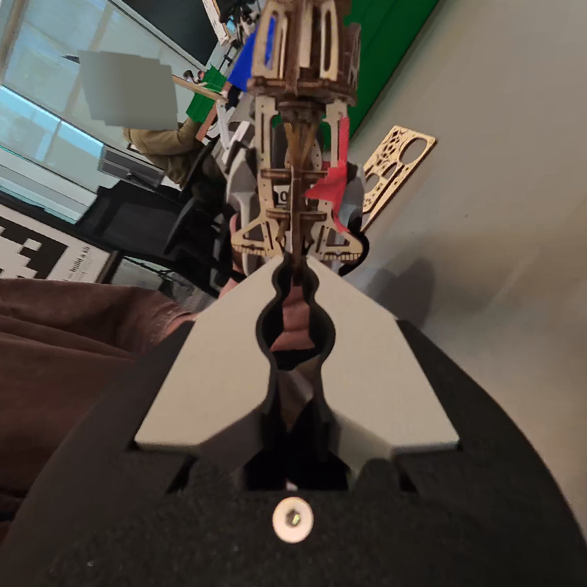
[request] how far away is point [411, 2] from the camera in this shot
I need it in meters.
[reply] 0.415
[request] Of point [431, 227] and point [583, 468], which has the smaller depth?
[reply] point [583, 468]
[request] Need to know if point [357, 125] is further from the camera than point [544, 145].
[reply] yes
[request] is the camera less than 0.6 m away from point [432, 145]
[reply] yes
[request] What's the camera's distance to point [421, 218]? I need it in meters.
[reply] 0.292
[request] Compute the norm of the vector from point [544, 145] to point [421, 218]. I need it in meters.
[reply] 0.097
